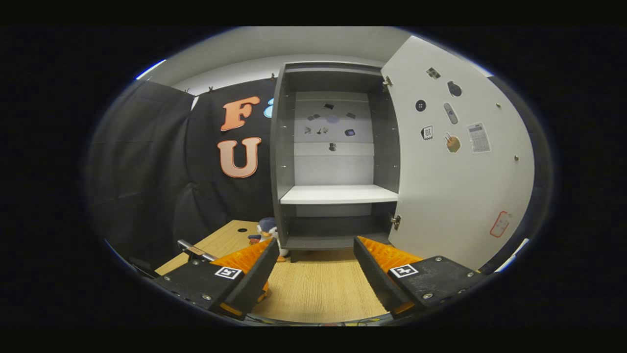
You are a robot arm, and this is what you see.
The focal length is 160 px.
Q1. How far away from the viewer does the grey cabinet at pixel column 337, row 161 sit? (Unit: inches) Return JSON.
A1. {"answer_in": 29.9}

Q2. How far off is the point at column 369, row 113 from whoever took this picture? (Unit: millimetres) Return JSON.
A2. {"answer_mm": 723}

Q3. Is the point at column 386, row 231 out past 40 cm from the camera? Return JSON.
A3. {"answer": true}

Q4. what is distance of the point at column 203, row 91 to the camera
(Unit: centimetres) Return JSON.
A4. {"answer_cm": 81.9}

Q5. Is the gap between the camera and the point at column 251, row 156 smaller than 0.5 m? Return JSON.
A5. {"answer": false}

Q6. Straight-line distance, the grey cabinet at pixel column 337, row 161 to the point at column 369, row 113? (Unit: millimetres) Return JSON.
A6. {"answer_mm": 350}

